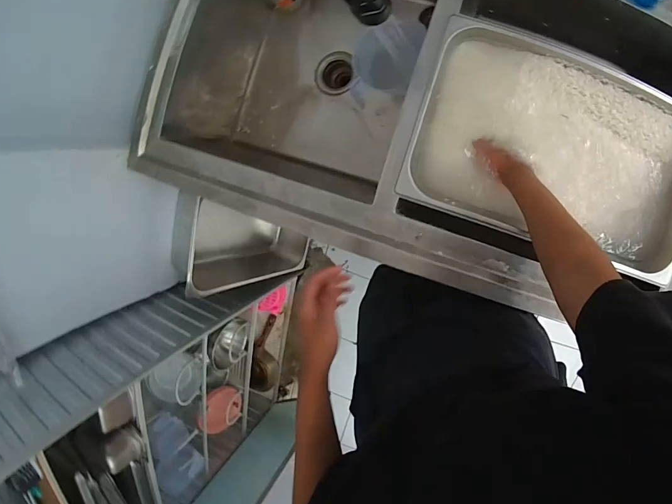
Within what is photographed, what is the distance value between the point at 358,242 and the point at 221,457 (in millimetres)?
1118

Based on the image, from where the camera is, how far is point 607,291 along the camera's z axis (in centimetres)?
31.1

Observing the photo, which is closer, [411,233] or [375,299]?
[411,233]

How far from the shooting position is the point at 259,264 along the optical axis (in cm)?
136.2

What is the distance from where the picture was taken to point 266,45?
96.5 centimetres

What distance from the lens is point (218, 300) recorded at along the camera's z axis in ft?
3.84

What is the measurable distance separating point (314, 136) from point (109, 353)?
2.715ft

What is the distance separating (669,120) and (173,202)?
118.0 centimetres

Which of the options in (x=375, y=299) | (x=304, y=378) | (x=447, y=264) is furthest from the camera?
(x=375, y=299)

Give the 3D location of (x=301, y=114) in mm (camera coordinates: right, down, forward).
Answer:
(-118, -419, 1131)

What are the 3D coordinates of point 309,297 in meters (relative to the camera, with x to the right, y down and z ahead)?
(-0.039, 0.065, 0.552)

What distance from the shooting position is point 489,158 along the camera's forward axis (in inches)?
24.41

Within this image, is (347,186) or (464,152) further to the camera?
(347,186)

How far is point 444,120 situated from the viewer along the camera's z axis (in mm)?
637

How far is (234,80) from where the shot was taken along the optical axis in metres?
0.94

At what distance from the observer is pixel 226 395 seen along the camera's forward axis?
1.34 meters

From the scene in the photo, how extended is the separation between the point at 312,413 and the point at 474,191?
1.476 ft

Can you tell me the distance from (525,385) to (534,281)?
189 millimetres

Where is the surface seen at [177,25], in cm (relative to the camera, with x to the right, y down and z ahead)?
(-37.7, -48.2, 69.2)

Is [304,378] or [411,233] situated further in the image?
[411,233]

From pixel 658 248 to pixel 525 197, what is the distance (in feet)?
1.08

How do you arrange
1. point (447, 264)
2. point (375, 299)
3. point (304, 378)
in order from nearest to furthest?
point (304, 378)
point (447, 264)
point (375, 299)

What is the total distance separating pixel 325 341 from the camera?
1.764 feet
